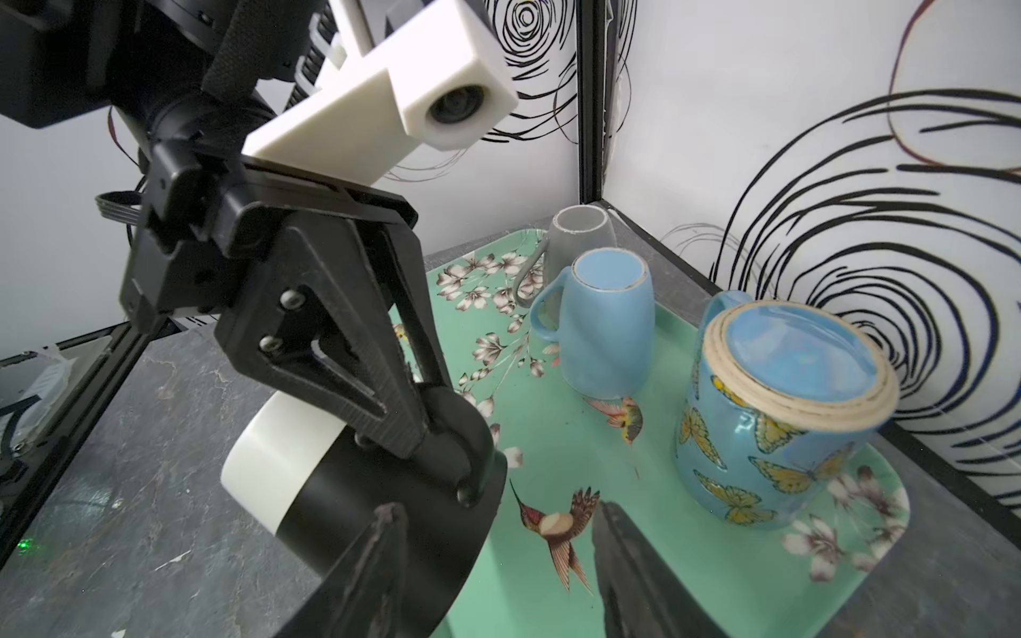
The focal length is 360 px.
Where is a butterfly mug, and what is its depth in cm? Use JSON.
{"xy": [792, 388], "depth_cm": 17.2}
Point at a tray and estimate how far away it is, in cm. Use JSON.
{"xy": [771, 583], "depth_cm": 21.2}
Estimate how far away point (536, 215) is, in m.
0.649
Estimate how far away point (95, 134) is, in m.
0.425
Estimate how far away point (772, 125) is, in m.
0.336
